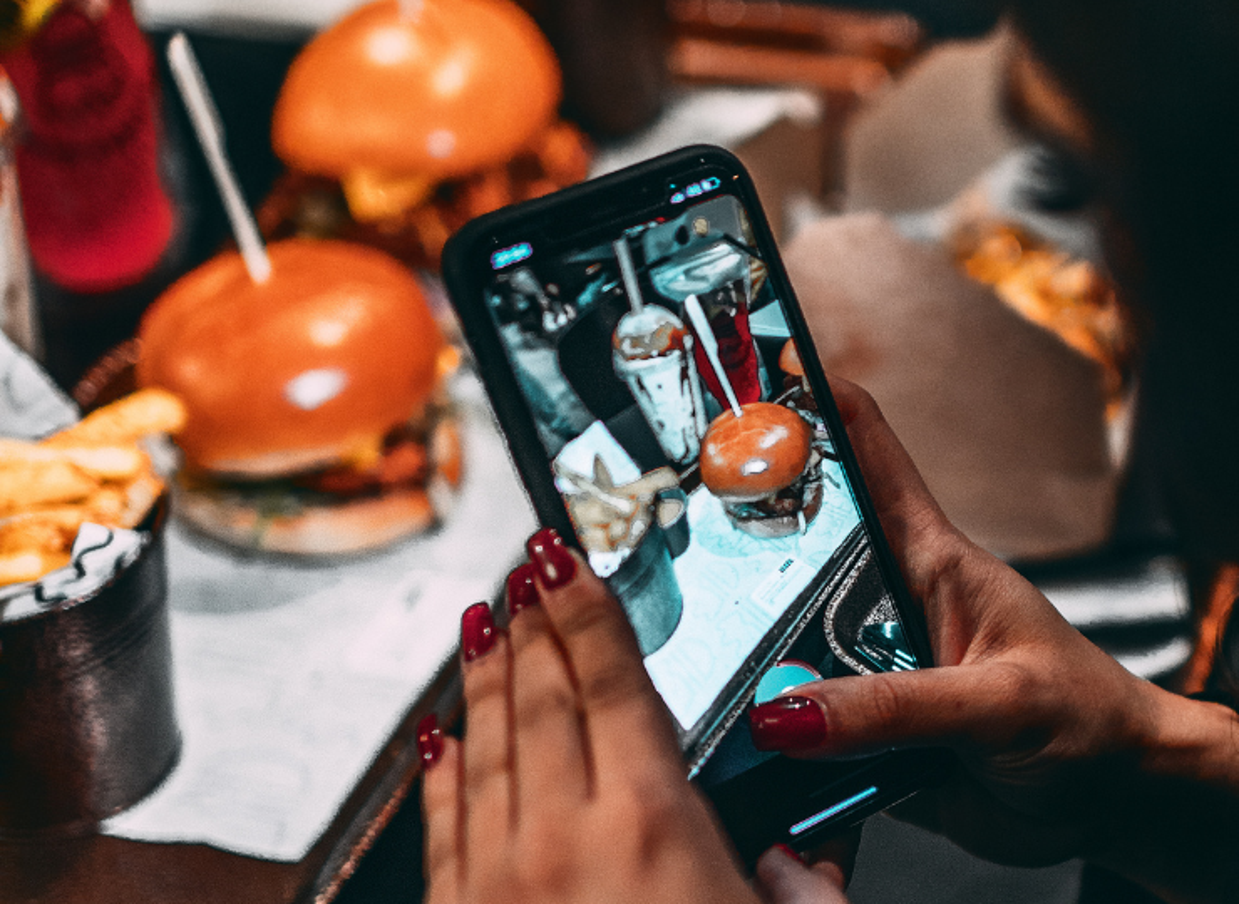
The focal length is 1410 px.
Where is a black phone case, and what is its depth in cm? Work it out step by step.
Pixel: (600, 211)
Edge pixels: (560, 191), (851, 819)
Size in the image = sqrt((851 - 560)^2 + (819 - 191)^2) = 692 px
Physical size ≈ 14.9 cm
Depth = focal length * physical size / size in the image = 1410 * 14.9 / 692 = 30.4 cm
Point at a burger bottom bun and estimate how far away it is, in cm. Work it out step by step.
Pixel: (310, 519)
Edge pixels: (179, 516), (444, 513)
Size in the image = sqrt((444 - 179)^2 + (516 - 513)^2) = 265 px
Physical size ≈ 8.5 cm
Depth = focal length * physical size / size in the image = 1410 * 8.5 / 265 = 45.2 cm
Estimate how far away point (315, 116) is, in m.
0.504
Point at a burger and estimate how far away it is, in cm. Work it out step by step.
Pixel: (305, 400)
Edge pixels: (208, 263), (406, 534)
Size in the image = sqrt((406 - 208)^2 + (534 - 263)^2) = 336 px
Physical size ≈ 10.5 cm
Depth = focal length * physical size / size in the image = 1410 * 10.5 / 336 = 44.1 cm
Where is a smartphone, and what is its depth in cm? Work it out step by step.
Pixel: (695, 467)
Edge pixels: (580, 186), (846, 819)
Size in the image = sqrt((846 - 580)^2 + (819 - 186)^2) = 687 px
Physical size ≈ 14.7 cm
Depth = focal length * physical size / size in the image = 1410 * 14.7 / 687 = 30.2 cm
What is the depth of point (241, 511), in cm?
45.1
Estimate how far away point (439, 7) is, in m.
0.517
